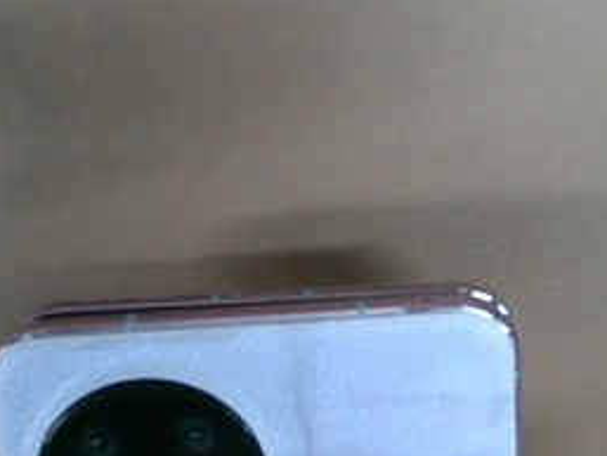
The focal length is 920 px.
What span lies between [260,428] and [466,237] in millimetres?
57

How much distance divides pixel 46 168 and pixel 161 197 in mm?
20

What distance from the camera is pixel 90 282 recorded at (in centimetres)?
16.5

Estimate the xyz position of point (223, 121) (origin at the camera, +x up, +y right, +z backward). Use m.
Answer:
(0.018, -0.013, -0.156)

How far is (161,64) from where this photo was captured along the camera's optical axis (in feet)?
0.502

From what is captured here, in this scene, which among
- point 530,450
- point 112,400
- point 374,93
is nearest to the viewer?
point 112,400

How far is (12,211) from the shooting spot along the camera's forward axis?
0.527ft

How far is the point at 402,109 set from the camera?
15.6cm

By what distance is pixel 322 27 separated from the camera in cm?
15.1

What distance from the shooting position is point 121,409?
123 millimetres

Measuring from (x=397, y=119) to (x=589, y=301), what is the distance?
50 millimetres

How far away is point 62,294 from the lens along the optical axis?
16.5 centimetres

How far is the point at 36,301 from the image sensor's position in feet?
0.544

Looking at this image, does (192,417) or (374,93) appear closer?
(192,417)

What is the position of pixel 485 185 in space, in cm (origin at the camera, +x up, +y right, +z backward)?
(0.7, 3.2, -16.0)

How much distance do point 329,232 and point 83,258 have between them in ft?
0.144

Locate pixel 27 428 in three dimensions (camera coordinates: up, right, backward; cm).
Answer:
(-2.7, -3.8, -12.5)

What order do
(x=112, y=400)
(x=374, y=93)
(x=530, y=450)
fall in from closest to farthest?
(x=112, y=400), (x=374, y=93), (x=530, y=450)

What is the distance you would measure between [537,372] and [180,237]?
0.072 m

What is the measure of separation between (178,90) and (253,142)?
1.5 cm

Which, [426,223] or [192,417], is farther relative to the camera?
[426,223]

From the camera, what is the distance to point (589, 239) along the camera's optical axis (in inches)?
6.44

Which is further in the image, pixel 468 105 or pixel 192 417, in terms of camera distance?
pixel 468 105
